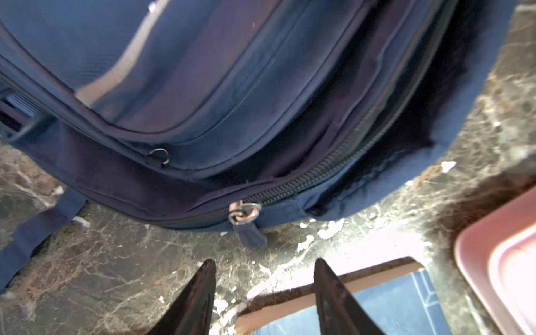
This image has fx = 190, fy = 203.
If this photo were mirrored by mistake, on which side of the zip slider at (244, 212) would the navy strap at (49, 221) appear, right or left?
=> right
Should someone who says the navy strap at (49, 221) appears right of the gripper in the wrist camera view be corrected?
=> yes
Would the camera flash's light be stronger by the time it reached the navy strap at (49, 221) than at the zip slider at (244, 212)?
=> no
